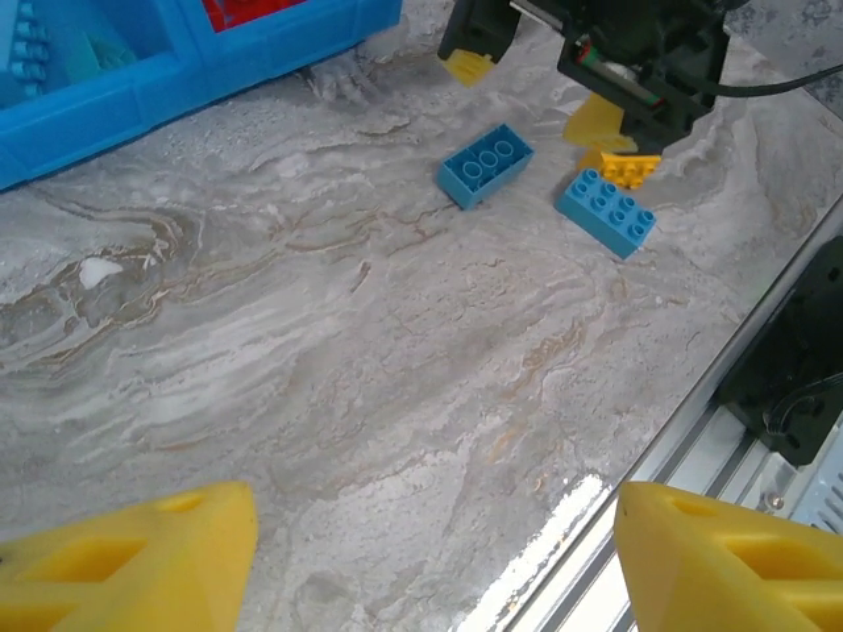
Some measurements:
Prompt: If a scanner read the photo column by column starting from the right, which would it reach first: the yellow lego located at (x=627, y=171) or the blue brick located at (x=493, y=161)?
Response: the yellow lego

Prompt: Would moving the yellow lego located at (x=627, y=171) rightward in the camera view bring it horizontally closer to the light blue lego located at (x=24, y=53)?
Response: no

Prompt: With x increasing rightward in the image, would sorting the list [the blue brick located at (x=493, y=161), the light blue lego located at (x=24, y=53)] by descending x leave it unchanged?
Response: yes

